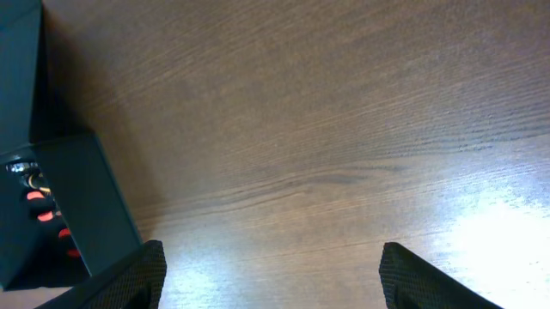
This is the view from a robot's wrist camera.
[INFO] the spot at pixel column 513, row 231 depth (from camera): 0.264 m
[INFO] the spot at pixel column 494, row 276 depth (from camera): 0.280 m
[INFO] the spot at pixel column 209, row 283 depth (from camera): 0.393 m
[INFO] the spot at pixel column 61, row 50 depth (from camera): 0.356 m
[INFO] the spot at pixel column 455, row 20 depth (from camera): 0.232 m
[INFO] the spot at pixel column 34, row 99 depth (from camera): 0.324 m
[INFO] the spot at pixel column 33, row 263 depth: 0.438 m
